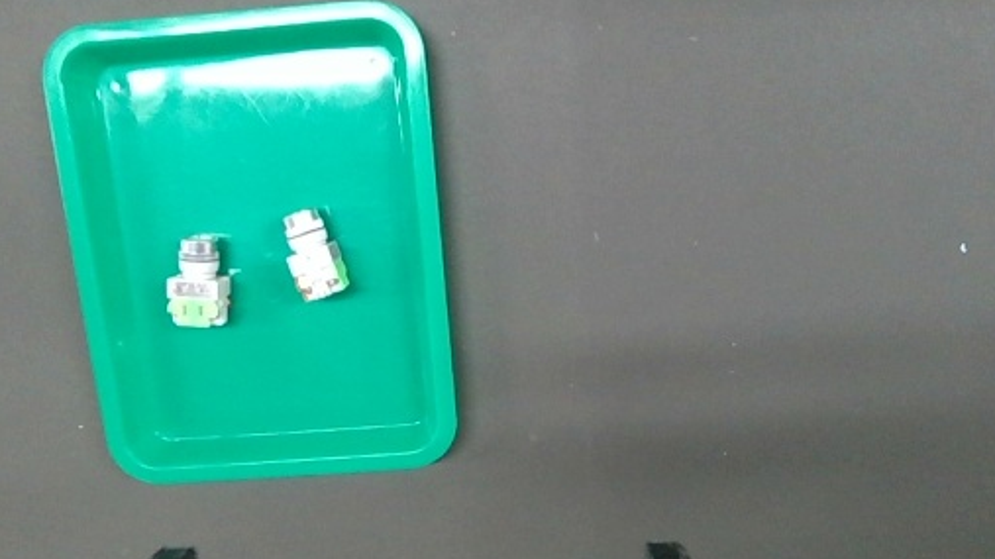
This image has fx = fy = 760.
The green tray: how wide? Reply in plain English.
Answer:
Side to side, the width of the green tray is about 0.263 m.
